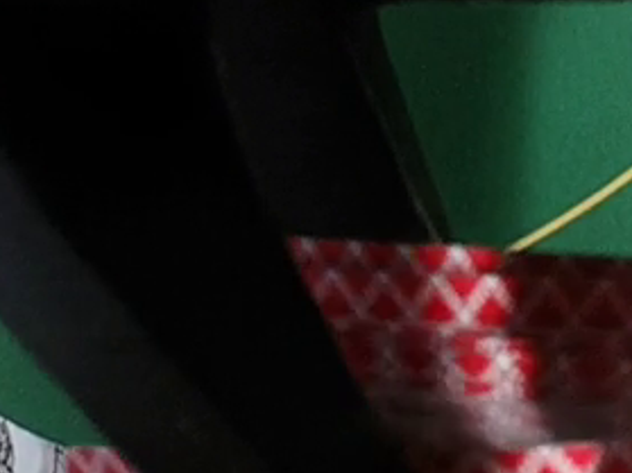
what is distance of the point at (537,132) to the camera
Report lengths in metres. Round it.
0.14 m.
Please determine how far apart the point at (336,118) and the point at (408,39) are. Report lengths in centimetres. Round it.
9 cm.
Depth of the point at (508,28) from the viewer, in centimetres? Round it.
14 cm.
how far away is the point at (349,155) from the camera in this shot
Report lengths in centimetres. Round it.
6 cm.
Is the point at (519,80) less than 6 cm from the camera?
No.
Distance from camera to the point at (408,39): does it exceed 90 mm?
Yes.
